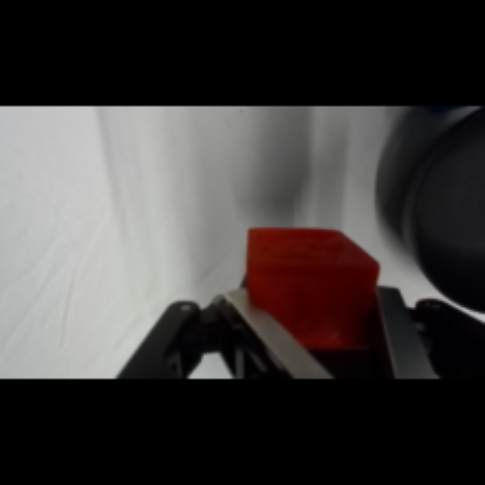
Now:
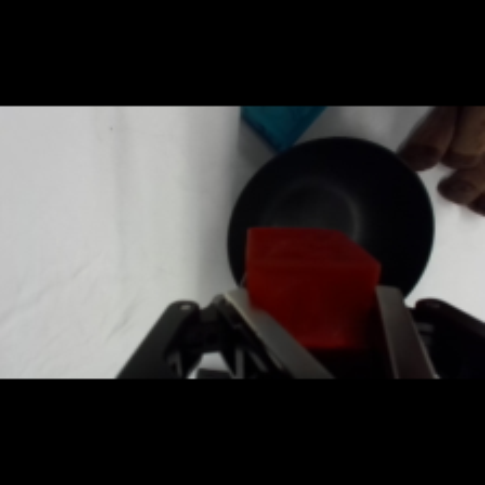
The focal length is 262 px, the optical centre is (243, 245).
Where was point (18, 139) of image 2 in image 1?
[141, 137]
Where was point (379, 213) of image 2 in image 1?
out of view
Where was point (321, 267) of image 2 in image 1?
on the gripper
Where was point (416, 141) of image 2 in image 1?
out of view
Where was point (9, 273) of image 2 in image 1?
[137, 281]
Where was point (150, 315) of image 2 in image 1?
hidden
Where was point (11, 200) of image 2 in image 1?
[137, 203]
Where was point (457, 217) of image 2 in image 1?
out of view
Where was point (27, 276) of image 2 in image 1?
[154, 281]
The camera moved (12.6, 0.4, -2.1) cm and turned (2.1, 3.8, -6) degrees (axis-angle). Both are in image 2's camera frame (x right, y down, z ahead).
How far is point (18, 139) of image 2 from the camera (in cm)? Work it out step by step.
Same point in image 1: (141, 137)
Lens distortion: small
Without the rotation = (141, 137) rotated by (-2.1, -3.8, 6) degrees = (134, 134)
Shift in x = 134 - 18 = 116 px
Pixels from centre = 134 - 243 = -109 px
Depth = (focal length * move right - pixels from centre * move ahead) / shift = (262 * 12.6 - (-109) * (-2.1)) / 116 = (3301.2 - 228.9) / 116 = 3072.3 / 116 = 26.5 cm
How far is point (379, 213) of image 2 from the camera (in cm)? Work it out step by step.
Same point in image 1: out of view, so can't triangulate
Depth: about 26.3 cm
